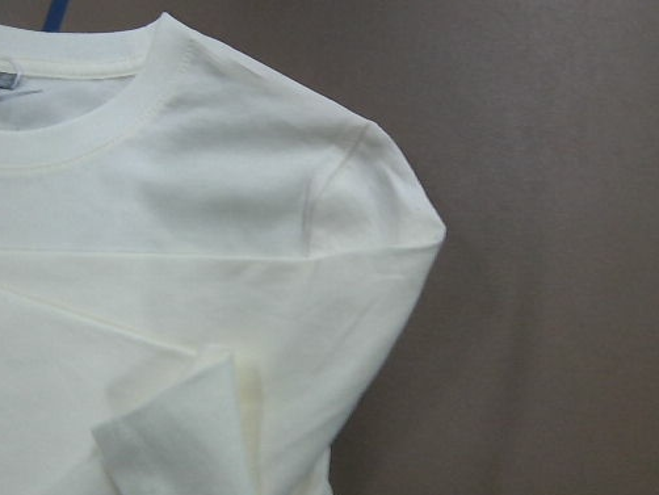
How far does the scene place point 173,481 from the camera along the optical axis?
0.30m

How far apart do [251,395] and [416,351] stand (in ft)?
0.28

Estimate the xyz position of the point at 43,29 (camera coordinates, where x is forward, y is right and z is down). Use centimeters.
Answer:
(35.3, -16.6, -12.7)

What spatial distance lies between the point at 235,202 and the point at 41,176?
0.360ft

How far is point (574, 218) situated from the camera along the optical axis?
0.31 meters

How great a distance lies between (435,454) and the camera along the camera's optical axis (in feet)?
0.98

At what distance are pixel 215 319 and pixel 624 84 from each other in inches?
9.97

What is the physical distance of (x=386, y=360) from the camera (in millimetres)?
310

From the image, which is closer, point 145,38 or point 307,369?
point 307,369

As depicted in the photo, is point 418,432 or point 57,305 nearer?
point 418,432

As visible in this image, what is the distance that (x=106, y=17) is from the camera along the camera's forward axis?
0.35 m

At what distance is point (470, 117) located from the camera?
1.072 feet

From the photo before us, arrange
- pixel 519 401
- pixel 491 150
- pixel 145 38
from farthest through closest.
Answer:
pixel 145 38 > pixel 491 150 > pixel 519 401

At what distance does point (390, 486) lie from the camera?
0.982ft

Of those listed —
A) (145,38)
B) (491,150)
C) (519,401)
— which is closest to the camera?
(519,401)

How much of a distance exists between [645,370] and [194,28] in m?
0.30

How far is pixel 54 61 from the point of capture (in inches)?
13.72

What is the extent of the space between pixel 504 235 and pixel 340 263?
0.09m

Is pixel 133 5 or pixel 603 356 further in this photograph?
pixel 133 5

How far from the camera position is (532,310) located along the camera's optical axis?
1.010 feet

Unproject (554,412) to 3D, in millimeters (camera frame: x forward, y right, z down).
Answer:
(299, 111, 81)

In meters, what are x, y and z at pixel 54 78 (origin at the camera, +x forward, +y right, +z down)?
(0.347, -0.157, -0.097)

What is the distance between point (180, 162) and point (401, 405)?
0.570 ft
